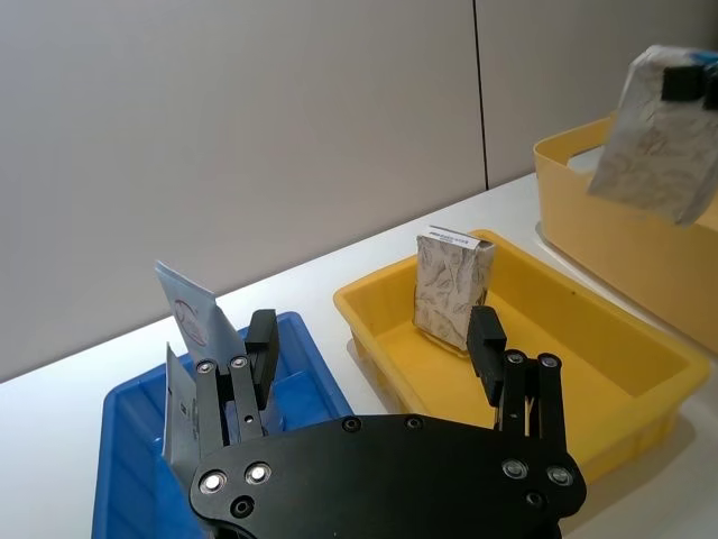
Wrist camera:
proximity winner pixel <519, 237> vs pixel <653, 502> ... pixel <653, 502>
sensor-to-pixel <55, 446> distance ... 42.4 centimeters
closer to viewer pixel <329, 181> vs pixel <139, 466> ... pixel <139, 466>
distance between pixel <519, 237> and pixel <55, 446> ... 58.1 centimeters
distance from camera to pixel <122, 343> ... 54.4 centimeters
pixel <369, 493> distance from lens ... 10.5 centimeters
